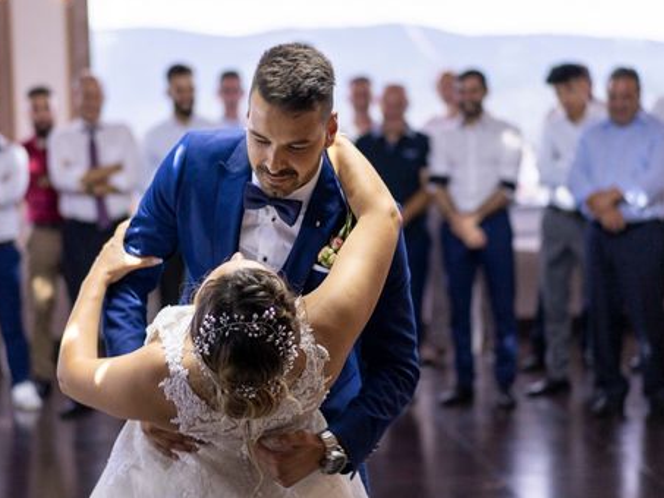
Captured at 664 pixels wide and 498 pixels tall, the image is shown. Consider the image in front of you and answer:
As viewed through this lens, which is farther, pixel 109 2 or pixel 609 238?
pixel 109 2

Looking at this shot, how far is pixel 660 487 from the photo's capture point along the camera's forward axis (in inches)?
211

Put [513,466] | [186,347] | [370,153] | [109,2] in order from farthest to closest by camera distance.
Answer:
[109,2] > [370,153] > [513,466] > [186,347]

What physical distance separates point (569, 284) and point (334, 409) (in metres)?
5.24

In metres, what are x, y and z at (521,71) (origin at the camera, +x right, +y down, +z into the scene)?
(1.19, -1.12, 9.71)

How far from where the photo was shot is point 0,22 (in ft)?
28.3

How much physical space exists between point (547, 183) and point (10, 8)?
3200 mm

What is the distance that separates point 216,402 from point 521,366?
6.05m

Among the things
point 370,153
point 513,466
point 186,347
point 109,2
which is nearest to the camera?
point 186,347

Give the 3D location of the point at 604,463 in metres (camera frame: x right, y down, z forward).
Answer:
(1.01, 0.80, 5.75)

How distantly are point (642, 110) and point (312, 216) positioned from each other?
4.58m

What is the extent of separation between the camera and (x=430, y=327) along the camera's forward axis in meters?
8.43

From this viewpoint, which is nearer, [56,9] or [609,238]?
[609,238]

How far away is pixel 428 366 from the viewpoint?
8170mm

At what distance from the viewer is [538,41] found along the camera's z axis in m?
9.72

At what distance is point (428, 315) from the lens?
342 inches

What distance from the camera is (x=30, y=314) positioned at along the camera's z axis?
28.1 feet

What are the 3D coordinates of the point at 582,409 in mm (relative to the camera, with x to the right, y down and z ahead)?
(1108, 710, 6836)

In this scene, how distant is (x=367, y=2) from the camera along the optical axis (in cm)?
946

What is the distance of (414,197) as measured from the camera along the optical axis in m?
7.53

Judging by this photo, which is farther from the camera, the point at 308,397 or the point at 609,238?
the point at 609,238

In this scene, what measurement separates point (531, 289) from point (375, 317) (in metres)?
6.85

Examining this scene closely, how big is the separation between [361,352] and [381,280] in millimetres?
268
